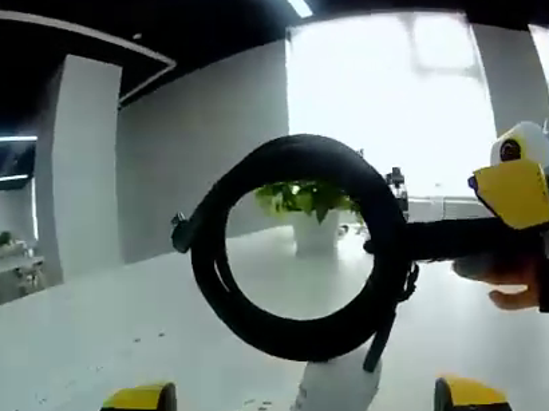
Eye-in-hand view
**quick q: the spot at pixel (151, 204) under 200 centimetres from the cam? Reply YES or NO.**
NO

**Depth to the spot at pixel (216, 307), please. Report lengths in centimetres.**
12.6 centimetres

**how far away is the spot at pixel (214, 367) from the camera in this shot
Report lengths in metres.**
0.251 metres

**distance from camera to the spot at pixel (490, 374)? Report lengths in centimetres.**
16.7 centimetres

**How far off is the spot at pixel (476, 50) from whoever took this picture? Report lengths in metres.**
1.665 metres

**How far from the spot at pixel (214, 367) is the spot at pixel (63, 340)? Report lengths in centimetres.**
26.4 centimetres

